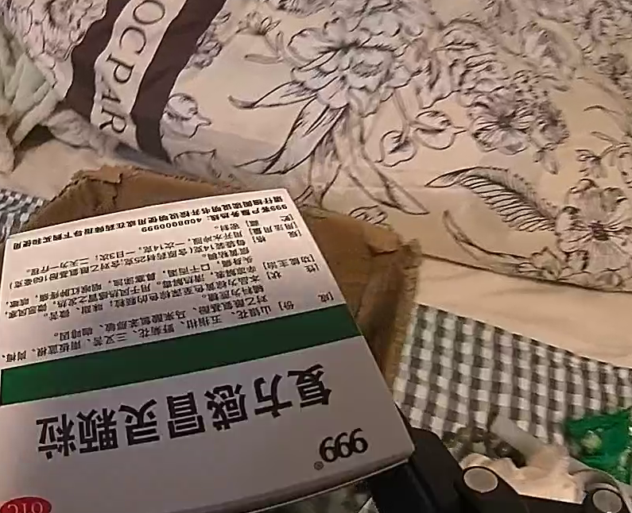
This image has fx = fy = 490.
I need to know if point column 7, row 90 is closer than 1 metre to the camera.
Yes.
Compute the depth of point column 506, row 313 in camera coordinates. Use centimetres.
Roughly 44.4 centimetres.
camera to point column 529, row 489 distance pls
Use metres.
Roughly 0.260 metres.
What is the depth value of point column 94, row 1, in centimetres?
Roughly 46.7 centimetres.
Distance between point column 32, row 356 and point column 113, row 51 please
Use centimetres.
Roughly 45.1 centimetres.
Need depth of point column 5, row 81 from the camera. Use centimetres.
Roughly 55.2 centimetres.
